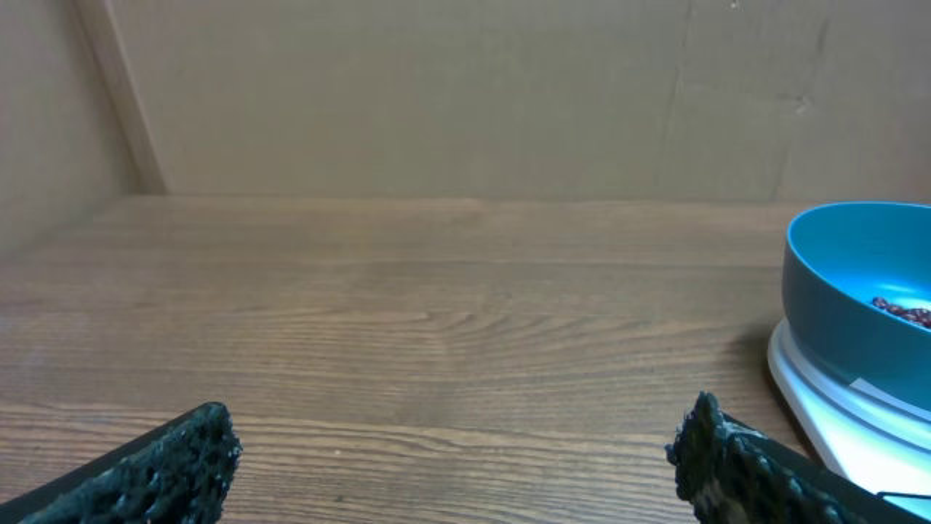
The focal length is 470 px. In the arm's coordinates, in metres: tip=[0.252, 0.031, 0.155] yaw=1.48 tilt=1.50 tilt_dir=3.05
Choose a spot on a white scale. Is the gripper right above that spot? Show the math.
White scale: pixel (867, 431)
Going straight down, the gripper lands: below the image
Offset right in the image ≈ 0.222 m
Offset up in the image ≈ 0.113 m
Image right, in the arm's axes = (cos(yaw), sin(yaw)) = (cos(1.48), sin(1.48)) = (0.091, 0.996)
Image up, in the arm's axes = (-sin(yaw), cos(yaw)) = (-0.996, 0.091)
Move = offset right × image right + offset up × image up = 0.222 × (0.091, 0.996) + 0.113 × (-0.996, 0.091) = (-0.092, 0.231) m
Target = tip + move = (0.252, 0.031) + (-0.092, 0.231) = (0.160, 0.262) m
Length of the move = √((-0.092)² + 0.231²) = 0.249 m
Lined up (within 0.02 m)? 0.249 ≥ 0.02, so no
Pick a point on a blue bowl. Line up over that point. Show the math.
Blue bowl: pixel (858, 245)
Going straight down, the gripper lands: below the image
Offset right in the image ≈ 0.278 m
Offset up in the image ≈ 0.229 m
Image right, in the arm's axes = (cos(yaw), sin(yaw)) = (cos(1.48), sin(1.48)) = (0.091, 0.996)
Image up, in the arm's axes = (-sin(yaw), cos(yaw)) = (-0.996, 0.091)
Move = offset right × image right + offset up × image up = 0.278 × (0.091, 0.996) + 0.229 × (-0.996, 0.091) = (-0.203, 0.298) m
Target = tip + move = (0.252, 0.031) + (-0.203, 0.298) = (0.049, 0.329) m
Length of the move = √((-0.203)² + 0.298²) = 0.361 m
Lined up before moving (within 0.02 m)? 0.361 ≥ 0.02, so no
